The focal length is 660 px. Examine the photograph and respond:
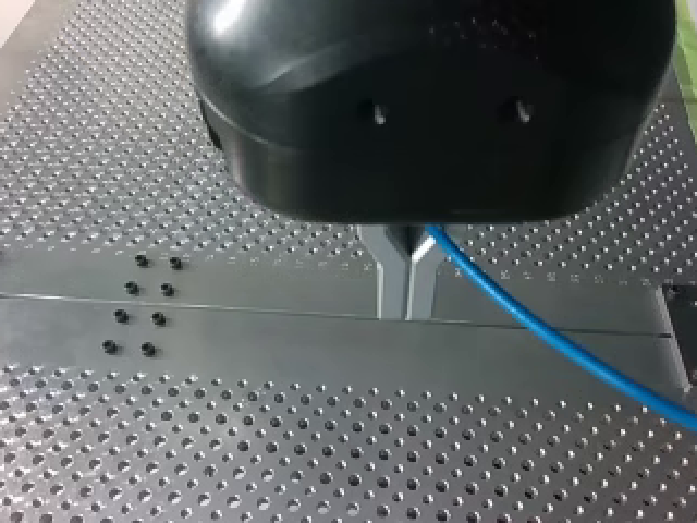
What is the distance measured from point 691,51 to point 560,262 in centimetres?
40.7

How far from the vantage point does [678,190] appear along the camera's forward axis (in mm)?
644

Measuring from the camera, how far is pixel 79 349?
0.519 metres

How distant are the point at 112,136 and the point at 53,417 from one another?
32.4 centimetres

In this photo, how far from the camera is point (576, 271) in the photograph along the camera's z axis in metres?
0.576

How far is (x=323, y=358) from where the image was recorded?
516 millimetres

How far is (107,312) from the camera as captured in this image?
21.39 inches

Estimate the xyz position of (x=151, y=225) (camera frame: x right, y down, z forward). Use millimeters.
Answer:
(-180, -33, 609)

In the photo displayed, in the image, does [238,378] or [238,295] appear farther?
[238,295]

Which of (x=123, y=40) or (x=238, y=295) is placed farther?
(x=123, y=40)

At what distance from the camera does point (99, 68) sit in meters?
0.773

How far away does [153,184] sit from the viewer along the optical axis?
0.646 metres

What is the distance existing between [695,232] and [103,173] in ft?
1.850

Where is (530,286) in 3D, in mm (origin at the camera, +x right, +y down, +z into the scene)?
(156, 21, 565)

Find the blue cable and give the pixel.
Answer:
(582, 362)

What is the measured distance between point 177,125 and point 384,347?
34.9 centimetres

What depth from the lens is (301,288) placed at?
562 millimetres

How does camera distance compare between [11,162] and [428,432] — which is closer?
[428,432]
